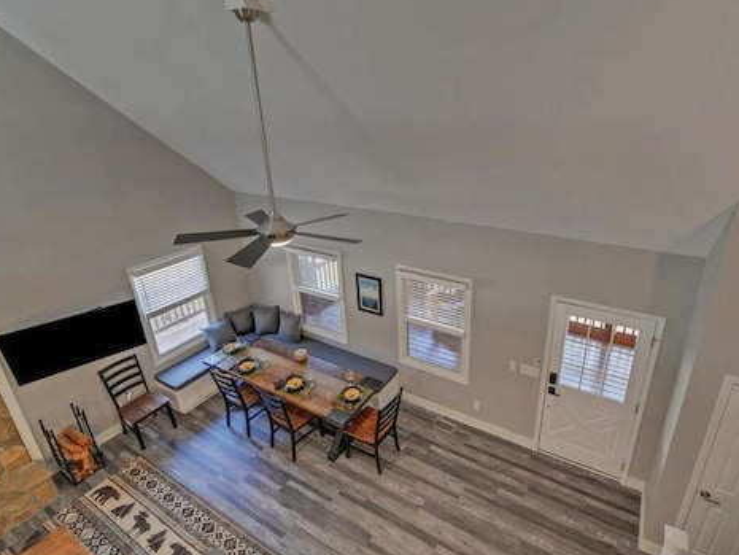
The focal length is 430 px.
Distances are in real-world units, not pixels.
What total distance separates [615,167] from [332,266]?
13.3ft

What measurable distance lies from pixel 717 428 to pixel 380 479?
341 cm

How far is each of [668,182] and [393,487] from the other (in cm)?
411

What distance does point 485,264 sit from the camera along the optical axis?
188 inches

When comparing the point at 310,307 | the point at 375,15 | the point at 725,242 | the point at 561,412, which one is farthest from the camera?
the point at 310,307

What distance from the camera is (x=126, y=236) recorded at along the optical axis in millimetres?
5572

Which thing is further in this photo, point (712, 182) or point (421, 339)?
point (421, 339)

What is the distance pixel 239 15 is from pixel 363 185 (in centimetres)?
228

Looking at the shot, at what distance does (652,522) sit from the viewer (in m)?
3.86

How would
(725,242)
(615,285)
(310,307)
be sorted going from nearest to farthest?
1. (725,242)
2. (615,285)
3. (310,307)

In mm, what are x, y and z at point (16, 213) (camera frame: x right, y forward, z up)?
(-3467, 4682, 632)

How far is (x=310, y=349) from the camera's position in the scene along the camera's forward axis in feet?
21.6

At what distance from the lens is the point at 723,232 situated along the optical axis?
118 inches

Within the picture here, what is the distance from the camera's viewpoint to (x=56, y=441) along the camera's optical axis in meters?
5.30

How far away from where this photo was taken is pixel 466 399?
5571 millimetres

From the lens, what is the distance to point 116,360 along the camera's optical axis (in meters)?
5.82

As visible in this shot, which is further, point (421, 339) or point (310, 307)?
point (310, 307)

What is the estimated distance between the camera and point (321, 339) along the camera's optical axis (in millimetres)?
6780

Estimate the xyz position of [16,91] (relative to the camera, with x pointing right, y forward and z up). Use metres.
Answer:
(-3.25, 4.40, 1.74)

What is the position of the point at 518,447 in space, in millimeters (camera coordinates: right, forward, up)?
(1907, 5248, -2148)

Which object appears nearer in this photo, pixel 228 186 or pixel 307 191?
pixel 307 191

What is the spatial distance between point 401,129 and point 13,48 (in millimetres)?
3731

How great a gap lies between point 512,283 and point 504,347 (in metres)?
0.83
